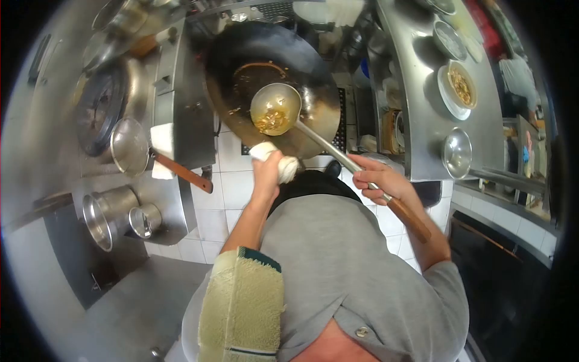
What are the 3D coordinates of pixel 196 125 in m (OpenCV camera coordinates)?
(-0.379, -0.262, 0.748)

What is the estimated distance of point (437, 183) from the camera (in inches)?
33.57

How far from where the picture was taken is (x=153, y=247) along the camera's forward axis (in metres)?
1.719

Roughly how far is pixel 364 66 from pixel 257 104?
2.262 feet

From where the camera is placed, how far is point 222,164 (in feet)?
4.474

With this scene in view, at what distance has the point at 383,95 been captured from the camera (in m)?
0.652

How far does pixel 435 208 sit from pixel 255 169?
3.236 feet

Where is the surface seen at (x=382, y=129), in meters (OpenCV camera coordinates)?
(0.454, -0.237, 0.703)

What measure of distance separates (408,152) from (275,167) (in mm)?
397

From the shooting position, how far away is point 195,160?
2.782 ft

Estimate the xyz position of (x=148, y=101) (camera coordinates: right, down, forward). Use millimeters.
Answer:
(-549, -338, 569)

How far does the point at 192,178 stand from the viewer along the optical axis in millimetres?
475

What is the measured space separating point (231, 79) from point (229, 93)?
0.042 m

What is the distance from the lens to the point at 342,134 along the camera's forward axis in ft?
4.073

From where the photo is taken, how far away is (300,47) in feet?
1.648

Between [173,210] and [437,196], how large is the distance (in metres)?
1.351

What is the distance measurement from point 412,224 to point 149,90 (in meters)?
0.966

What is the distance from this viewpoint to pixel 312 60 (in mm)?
529
